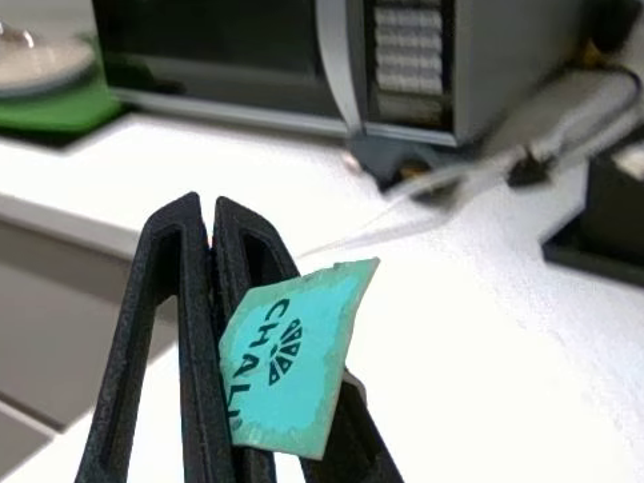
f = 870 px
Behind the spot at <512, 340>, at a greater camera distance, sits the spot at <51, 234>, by 29.9 cm.
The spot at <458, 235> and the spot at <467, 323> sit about 13.5 cm from each other.
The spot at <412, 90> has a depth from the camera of 89.1 cm.
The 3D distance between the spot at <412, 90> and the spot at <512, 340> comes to 31.5 cm.
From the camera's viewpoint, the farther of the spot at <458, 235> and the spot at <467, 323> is the spot at <458, 235>.
